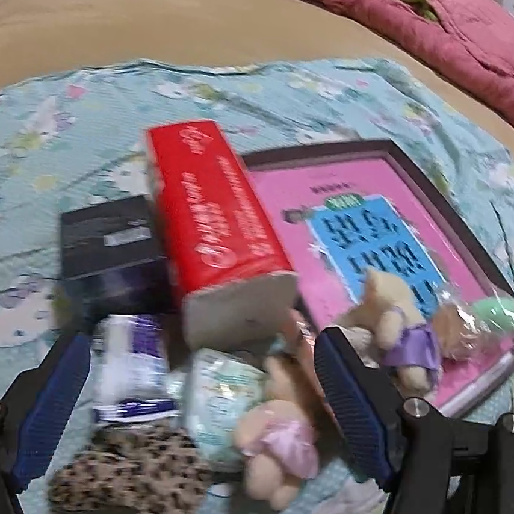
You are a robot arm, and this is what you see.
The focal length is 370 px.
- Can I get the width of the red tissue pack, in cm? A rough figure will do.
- Somewhere near 7 centimetres.
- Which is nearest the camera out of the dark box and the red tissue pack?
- It looks like the red tissue pack is nearer.
